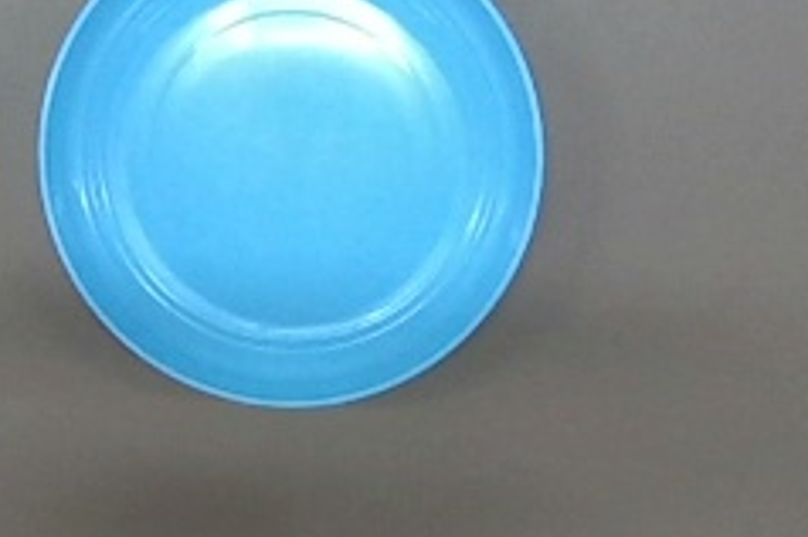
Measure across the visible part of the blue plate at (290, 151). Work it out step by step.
True size ≈ 19.6 cm
Edges: (42, 154), (541, 154)
Size in pixels = 541 - 42 = 499 px
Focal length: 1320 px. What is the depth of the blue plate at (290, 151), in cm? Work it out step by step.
Distance from the camera = focal length · true size / size in pixels = 1320 · 19.6 / 499 = 51.8 cm
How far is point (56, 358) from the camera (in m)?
0.552
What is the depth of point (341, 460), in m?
0.561
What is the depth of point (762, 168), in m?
0.542
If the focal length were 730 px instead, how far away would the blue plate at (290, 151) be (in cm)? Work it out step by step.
Distance from the camera = focal length · true size / size in pixels = 730 · 19.6 / 499 = 28.7 cm
